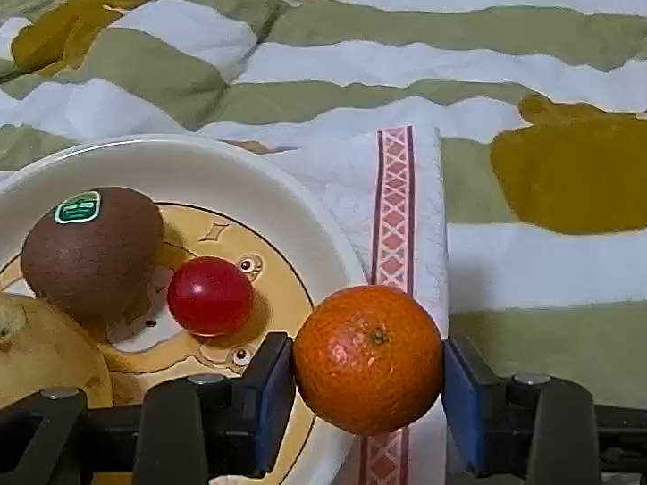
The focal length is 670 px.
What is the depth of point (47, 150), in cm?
54.1
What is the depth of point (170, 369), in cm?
24.8
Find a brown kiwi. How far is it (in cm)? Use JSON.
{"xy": [88, 256], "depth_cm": 23.9}
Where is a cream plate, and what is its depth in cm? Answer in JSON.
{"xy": [231, 204], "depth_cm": 28.7}
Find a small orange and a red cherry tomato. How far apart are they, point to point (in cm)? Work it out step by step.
Small orange: at (365, 349), depth ≈ 13.0 cm
Red cherry tomato: at (212, 301), depth ≈ 24.3 cm
Difference in the image plane ≈ 5.7 cm
Depth difference = 24.3 - 13.0 = 11.3 cm
Distance = √(difference in the image plane² + depth difference²) = √(5.7² + 11.3²) = 12.7 cm
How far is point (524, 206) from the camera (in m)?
0.444
